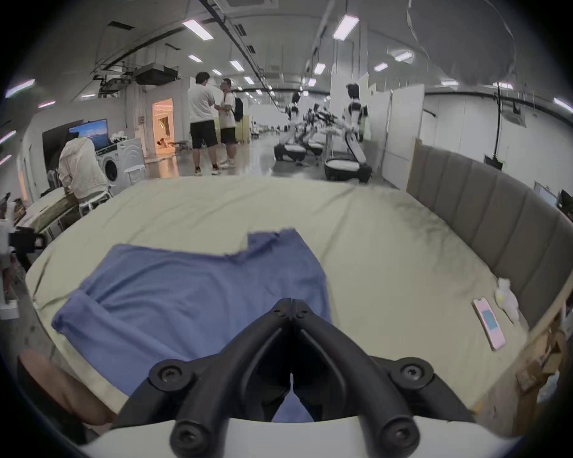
Input: How much distance separates the camera from the point at x=287, y=202?
Output: 75 cm
Input: The point at x=151, y=264 is how far from the camera?
Output: 37 cm
Input: how far away is the point at x=264, y=162 from the camera in this shot
Output: 375 cm
Input: Depth estimate for the point at x=372, y=230, please.
Output: 59 cm
Input: Give an estimate of the distance between the point at x=151, y=264 and the point at x=287, y=202.
Output: 56 cm
Input: hey which is further back, the point at x=430, y=163 or the point at x=209, y=116
Output: the point at x=209, y=116
Input: For the log: distance between the point at x=209, y=116 and the point at x=237, y=162?
Output: 151 cm
Input: Where along the depth axis is the point at x=237, y=162, counting from the camera?
Output: 372 cm
